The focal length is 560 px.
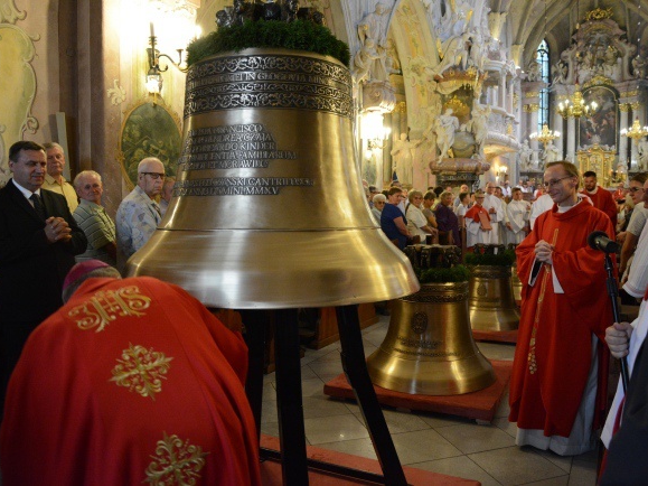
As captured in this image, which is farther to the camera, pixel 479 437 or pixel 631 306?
pixel 631 306

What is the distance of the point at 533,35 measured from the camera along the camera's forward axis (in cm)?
3436

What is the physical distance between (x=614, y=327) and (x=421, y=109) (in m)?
15.8

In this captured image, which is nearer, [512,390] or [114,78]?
[512,390]

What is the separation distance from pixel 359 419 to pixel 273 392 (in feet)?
2.98

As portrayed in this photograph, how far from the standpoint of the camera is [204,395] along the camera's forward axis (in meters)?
1.41

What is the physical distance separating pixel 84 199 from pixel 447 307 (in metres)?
3.01

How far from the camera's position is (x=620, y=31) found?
3479cm

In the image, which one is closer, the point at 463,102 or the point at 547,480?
the point at 547,480

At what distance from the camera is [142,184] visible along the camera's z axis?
451 centimetres

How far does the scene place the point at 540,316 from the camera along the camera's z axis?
145 inches

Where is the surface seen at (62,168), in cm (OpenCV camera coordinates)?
(-221, -63, 474)

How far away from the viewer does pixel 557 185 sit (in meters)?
3.70

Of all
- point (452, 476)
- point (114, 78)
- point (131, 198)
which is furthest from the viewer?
point (114, 78)

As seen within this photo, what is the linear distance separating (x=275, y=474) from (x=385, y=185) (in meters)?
14.3

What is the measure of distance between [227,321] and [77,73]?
2.92 meters

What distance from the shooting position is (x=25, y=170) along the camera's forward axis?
348 centimetres

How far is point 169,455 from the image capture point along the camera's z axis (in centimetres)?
134

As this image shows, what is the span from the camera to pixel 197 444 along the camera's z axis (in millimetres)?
1378

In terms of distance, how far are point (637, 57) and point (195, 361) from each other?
40336 millimetres

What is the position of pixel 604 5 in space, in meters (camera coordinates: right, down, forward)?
(17.84, -15.11, 35.21)

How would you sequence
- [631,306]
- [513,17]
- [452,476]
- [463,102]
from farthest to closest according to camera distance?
[513,17]
[463,102]
[631,306]
[452,476]

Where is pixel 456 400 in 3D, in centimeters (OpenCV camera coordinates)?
(100, 119, 422)
